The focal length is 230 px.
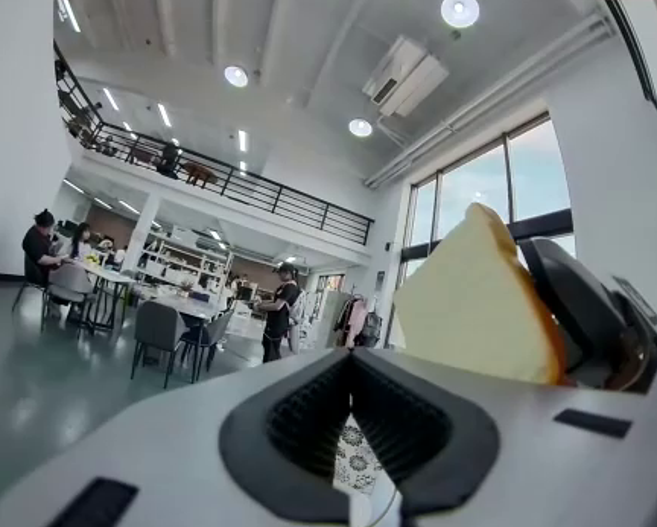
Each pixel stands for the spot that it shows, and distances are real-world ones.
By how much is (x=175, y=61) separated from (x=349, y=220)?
6.676 m

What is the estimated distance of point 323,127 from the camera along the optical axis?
18.873 feet

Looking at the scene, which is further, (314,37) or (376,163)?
(376,163)

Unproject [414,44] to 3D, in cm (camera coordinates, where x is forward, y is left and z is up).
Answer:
(247.9, -130.6, 335.5)

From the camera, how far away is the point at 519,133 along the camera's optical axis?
269.5 centimetres

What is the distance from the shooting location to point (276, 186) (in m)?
5.473

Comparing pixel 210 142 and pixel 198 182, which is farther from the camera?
pixel 210 142

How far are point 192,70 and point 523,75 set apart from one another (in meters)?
7.520

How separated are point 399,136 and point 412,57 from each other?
1988 millimetres

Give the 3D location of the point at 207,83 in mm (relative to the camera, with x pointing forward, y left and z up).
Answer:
(4737, 3380, 4775)

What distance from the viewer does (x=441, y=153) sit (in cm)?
394.4

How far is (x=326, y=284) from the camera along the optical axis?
7.673 m

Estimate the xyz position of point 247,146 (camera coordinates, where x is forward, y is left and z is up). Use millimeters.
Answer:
(6837, 2756, 3811)

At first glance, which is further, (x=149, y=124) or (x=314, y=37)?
(x=149, y=124)

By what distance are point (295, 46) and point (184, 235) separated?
4.752 metres

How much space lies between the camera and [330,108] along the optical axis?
5179 mm

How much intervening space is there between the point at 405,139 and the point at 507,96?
257.2 centimetres

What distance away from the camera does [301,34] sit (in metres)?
3.334

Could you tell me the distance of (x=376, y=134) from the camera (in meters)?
5.455

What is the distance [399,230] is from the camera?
503.6 centimetres

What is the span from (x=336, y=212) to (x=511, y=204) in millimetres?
4081

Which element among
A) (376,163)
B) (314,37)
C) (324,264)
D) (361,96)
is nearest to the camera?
(314,37)

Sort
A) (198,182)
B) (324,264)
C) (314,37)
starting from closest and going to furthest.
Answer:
(314,37), (198,182), (324,264)
